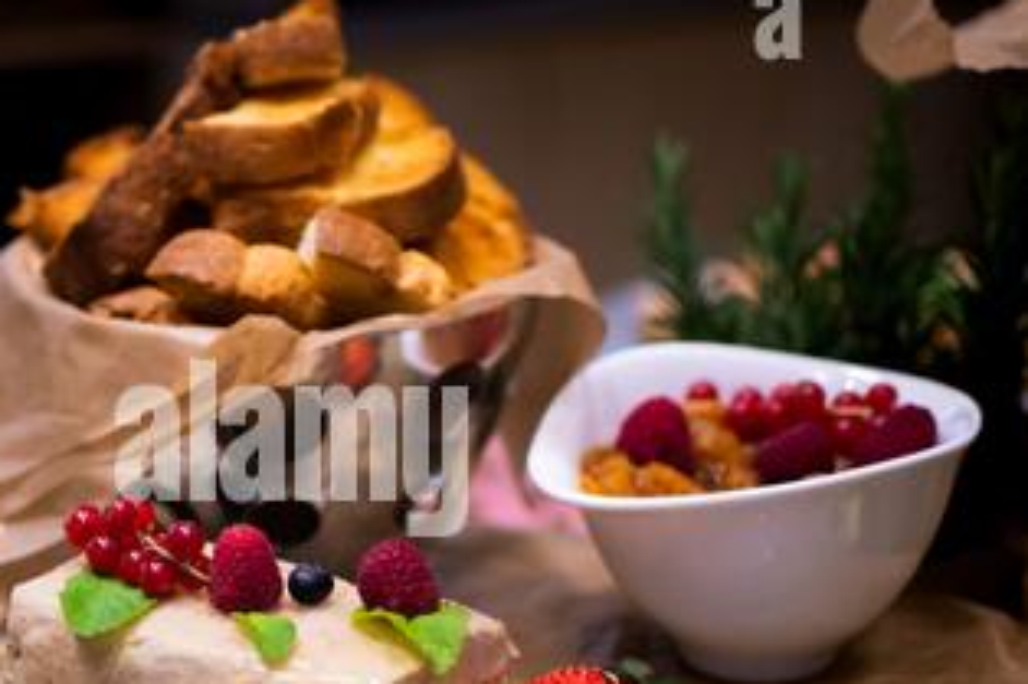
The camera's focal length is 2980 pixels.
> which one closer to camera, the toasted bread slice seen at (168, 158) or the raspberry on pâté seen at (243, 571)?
The raspberry on pâté.
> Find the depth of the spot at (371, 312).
Roughly 84.3 cm.
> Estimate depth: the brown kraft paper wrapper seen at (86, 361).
Roughly 85.5 cm.
